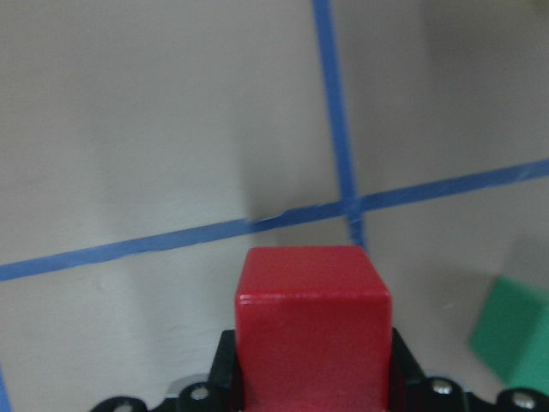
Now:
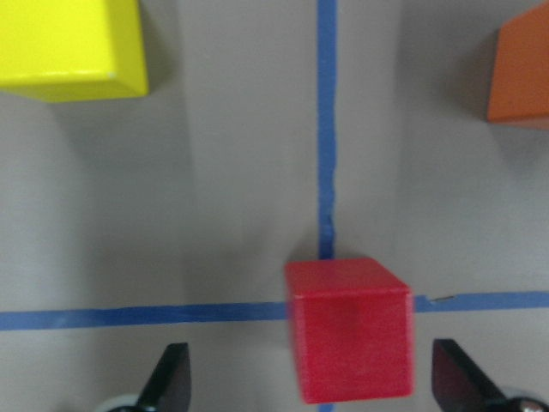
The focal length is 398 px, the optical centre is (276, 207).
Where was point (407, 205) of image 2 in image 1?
out of view
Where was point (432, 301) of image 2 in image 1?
out of view
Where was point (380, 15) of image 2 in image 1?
out of view
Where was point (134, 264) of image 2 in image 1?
out of view
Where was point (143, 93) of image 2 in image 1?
out of view
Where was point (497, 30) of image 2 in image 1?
out of view
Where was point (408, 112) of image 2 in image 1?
out of view
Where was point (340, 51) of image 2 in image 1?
out of view
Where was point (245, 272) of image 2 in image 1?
out of view
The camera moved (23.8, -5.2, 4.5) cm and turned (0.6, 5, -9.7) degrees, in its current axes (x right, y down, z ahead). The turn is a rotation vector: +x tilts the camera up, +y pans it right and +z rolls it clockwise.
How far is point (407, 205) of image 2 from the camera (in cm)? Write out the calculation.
Match in image 1: out of view, so can't triangulate
Estimated depth ≈ 20.7 cm
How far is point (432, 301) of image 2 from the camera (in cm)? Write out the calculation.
Match in image 1: out of view, so can't triangulate
Estimated depth ≈ 21.7 cm
